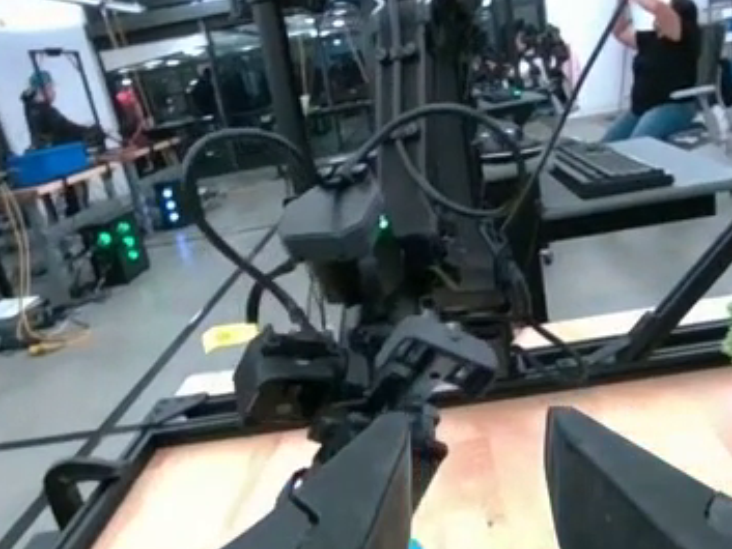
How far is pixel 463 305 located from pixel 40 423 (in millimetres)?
2661

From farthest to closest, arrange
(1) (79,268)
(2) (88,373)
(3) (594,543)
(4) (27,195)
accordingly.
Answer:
(1) (79,268) > (4) (27,195) > (2) (88,373) > (3) (594,543)

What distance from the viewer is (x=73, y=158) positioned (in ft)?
14.695

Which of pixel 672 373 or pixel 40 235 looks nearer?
pixel 672 373

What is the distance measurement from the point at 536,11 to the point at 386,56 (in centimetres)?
412.7

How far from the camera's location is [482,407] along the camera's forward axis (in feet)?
2.177

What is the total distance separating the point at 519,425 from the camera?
0.615m

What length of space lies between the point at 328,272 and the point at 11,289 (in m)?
4.351

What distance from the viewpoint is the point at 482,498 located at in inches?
20.64

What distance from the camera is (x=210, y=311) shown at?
3.796 m

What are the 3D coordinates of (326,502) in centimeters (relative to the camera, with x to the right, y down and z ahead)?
(-0.4, 2.5, 7.1)

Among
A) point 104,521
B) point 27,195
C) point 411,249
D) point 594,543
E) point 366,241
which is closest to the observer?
point 594,543

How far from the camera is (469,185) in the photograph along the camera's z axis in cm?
58.5

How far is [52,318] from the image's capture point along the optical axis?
4.116m

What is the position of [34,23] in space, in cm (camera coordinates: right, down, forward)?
(-228.9, -173.1, 488.4)

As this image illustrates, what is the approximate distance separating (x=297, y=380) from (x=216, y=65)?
5.065 meters

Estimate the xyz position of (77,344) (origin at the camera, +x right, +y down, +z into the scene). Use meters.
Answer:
(-1.546, 0.385, 3.697)

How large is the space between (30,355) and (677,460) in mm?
3789

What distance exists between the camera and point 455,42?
532 millimetres

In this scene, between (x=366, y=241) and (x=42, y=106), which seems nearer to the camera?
(x=366, y=241)

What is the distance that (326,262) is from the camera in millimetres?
395

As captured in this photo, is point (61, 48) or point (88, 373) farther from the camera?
point (61, 48)

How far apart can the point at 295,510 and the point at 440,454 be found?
30.2cm
